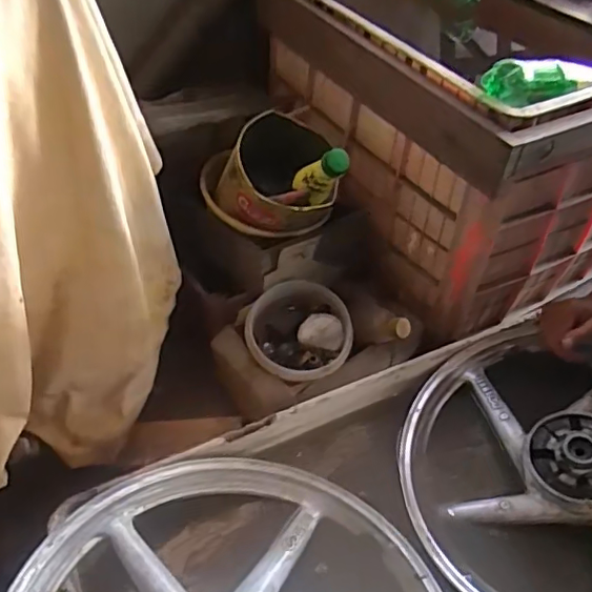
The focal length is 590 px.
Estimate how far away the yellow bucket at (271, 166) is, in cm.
85.6
